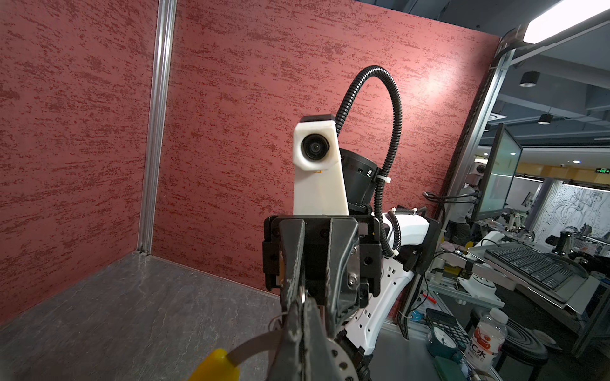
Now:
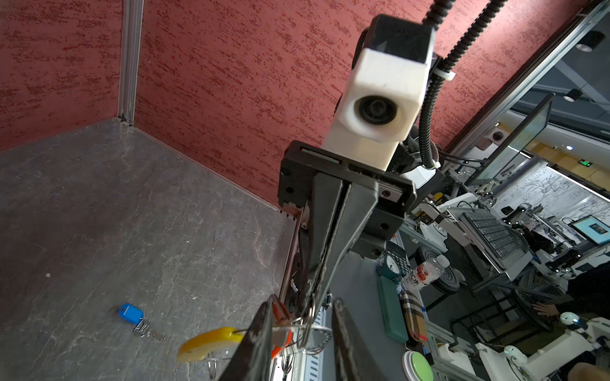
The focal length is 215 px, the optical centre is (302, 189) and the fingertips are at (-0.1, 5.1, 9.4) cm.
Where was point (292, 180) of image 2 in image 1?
[276, 247]
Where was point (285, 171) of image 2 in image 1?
[267, 239]
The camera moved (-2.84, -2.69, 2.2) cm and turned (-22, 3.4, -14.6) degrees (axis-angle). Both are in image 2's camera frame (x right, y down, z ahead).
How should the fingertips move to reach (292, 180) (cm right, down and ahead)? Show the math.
Match in image 1: (276, 247)
Lens distortion: small
Without the rotation = (276, 247) rotated by (22, -3.4, 14.6) degrees = (260, 154)
Parallax in x = 260 - 292 = -32 px
Pixels from centre = 260 - 302 = -42 px
Depth = (focal length * move right - pixels from centre * move ahead) / parallax = (215 * (-2.84) - (-42) * 2.2) / (-32) = (-610.6 - (-92.4)) / (-32) = -518.2 / (-32) = 16.2 cm
Right of the camera = (x - centre x) * depth / focal length = (292 - 302) * 16.2 / 215 = -0.8 cm
Down from the camera = (y - centre y) * depth / focal length = (180 - 189) * 16.2 / 215 = -0.7 cm
From the fingertips = (right, down, depth) - fingertips = (-0.8, -0.7, 16.2) - (-0.1, 5.1, 9.4) = (-0.7, -5.8, 6.8) cm
Would the fingertips close on that exact spot? no
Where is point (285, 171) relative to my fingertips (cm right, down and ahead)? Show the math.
Match in image 1: (267, 239)
Lens distortion: small
Without the rotation = (267, 239) rotated by (22, -3.4, 14.6) degrees = (253, 144)
Parallax in x = 253 - 285 = -32 px
Pixels from centre = 253 - 302 = -49 px
Depth = (focal length * move right - pixels from centre * move ahead) / parallax = (215 * (-2.84) - (-49) * 2.2) / (-32) = (-610.6 - (-107.8)) / (-32) = -502.8 / (-32) = 15.7 cm
Right of the camera = (x - centre x) * depth / focal length = (285 - 302) * 15.7 / 215 = -1.2 cm
Down from the camera = (y - centre y) * depth / focal length = (171 - 189) * 15.7 / 215 = -1.3 cm
From the fingertips = (right, down, depth) - fingertips = (-1.2, -1.3, 15.7) - (-0.1, 5.1, 9.4) = (-1.1, -6.4, 6.3) cm
Would the fingertips close on that exact spot? no
